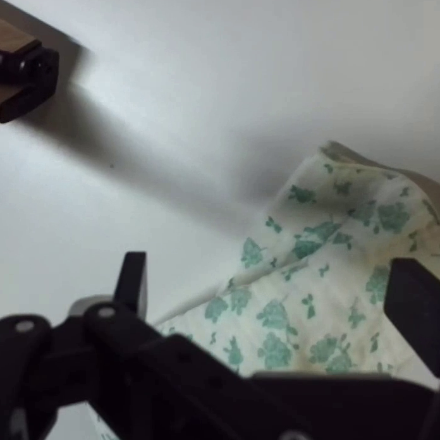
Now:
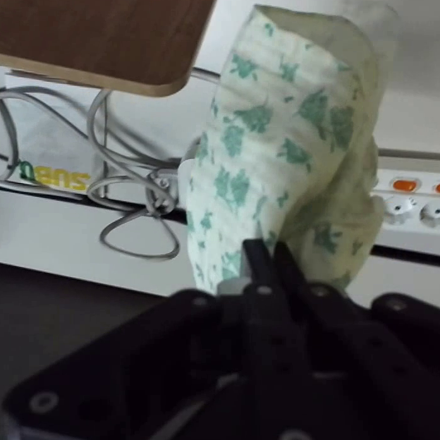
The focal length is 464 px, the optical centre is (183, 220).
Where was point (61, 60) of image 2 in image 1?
out of view
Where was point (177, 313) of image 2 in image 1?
on the gripper
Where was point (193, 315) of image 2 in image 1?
on the gripper
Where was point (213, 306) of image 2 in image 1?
on the gripper
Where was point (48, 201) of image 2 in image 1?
out of view
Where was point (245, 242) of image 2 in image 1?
moved
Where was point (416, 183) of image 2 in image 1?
out of view
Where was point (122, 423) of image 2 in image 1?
on the gripper
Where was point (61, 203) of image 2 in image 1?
out of view
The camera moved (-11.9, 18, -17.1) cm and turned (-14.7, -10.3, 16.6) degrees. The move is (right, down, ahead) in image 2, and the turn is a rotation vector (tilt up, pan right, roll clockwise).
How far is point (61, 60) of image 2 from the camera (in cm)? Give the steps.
In image 1: out of view, so can't triangulate
Depth by eye ≈ 26.7 cm
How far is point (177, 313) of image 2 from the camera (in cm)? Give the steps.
In image 1: it moves with the camera, so can't triangulate
Depth by eye ≈ 11.5 cm
